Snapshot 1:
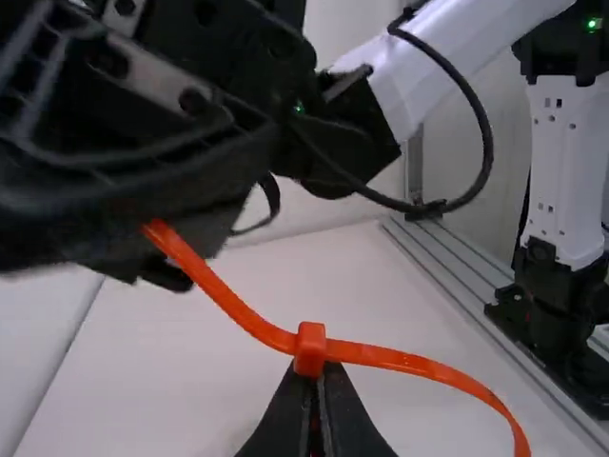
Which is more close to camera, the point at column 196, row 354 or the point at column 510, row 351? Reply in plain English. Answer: The nearer one is the point at column 510, row 351.
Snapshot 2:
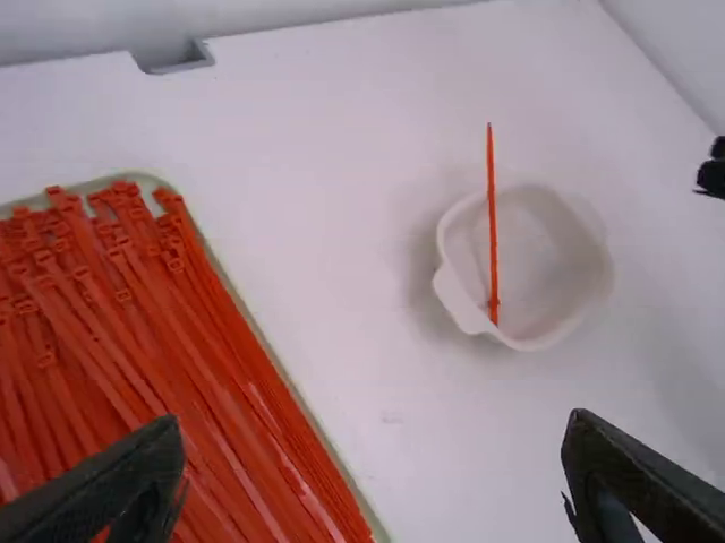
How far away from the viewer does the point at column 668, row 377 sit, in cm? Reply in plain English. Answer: It's roughly 46.3 centimetres from the lens.
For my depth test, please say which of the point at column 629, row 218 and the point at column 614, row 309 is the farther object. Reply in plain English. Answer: The point at column 629, row 218, I'd say.
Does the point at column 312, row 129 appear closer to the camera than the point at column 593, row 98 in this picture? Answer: yes
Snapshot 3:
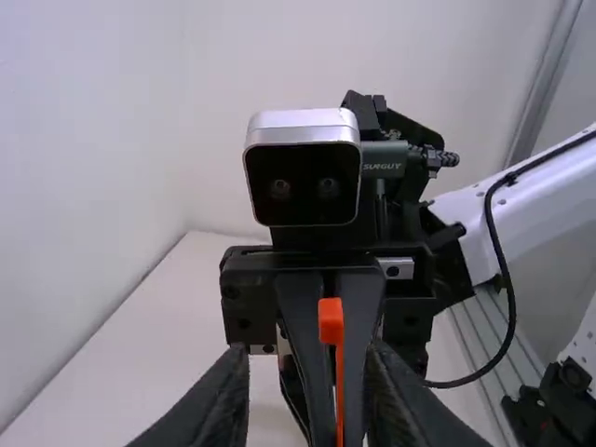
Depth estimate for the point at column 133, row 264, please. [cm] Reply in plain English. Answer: The point at column 133, row 264 sits about 76.2 centimetres away.
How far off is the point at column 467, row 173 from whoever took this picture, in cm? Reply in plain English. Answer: That's 88.9 centimetres.
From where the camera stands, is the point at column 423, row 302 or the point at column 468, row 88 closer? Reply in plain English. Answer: The point at column 423, row 302 is nearer the lens.
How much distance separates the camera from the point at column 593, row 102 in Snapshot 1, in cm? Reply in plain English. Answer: 30.9 centimetres, roughly.
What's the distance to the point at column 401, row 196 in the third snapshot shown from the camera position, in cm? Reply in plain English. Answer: I'd say 24.8 centimetres.
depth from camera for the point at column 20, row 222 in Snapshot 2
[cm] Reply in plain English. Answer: Close to 27.4 centimetres.
